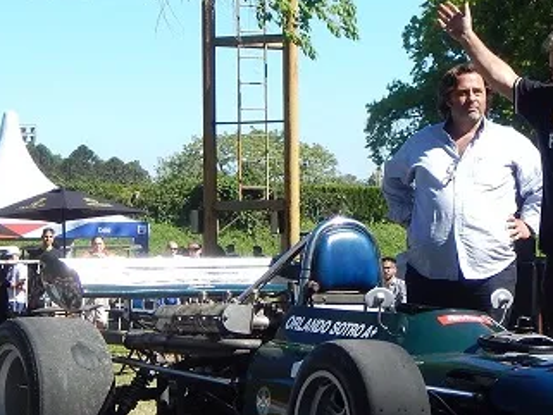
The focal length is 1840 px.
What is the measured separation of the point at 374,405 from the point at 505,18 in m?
33.6

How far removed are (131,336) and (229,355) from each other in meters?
0.71

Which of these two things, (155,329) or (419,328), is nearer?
(419,328)

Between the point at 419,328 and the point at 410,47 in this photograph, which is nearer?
the point at 419,328

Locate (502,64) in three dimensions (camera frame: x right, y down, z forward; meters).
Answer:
(0.98, -0.62, 8.00)

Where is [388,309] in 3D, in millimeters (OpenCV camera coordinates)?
(429, 390, 7050)

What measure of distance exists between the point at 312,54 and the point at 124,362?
13166 millimetres

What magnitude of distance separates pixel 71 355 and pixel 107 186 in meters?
59.2

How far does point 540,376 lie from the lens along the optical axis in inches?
243

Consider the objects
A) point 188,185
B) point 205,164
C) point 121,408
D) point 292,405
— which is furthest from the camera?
point 188,185

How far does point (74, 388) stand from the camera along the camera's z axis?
7.63 metres

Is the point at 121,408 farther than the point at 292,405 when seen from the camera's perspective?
Yes

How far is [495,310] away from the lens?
7.53m

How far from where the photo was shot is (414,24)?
77903 mm

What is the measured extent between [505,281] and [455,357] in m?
1.30

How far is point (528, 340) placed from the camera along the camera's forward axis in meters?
6.69

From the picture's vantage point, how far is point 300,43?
20918mm

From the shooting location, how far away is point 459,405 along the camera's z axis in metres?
6.49

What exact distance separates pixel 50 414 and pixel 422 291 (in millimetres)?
1692

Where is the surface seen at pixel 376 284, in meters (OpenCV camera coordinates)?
(0.43, 0.33, 7.87)

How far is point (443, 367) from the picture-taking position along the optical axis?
21.7 feet

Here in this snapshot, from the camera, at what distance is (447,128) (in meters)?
8.07

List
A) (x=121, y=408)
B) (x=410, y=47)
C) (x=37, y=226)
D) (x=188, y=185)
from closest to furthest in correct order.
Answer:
(x=121, y=408), (x=37, y=226), (x=188, y=185), (x=410, y=47)
